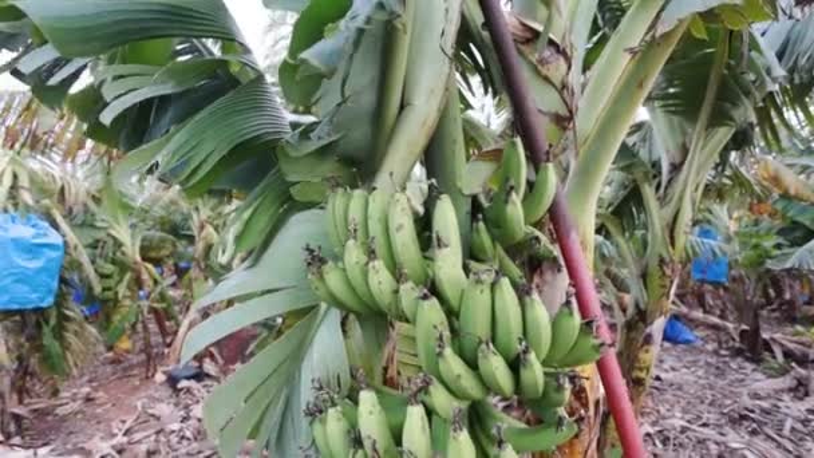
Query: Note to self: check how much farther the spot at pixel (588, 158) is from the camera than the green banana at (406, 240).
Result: 42cm
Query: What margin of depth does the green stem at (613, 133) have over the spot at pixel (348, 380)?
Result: 34cm
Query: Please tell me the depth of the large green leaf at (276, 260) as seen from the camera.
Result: 169cm
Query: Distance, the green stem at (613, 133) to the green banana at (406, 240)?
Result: 64cm
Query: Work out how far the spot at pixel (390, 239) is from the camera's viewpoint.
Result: 151cm
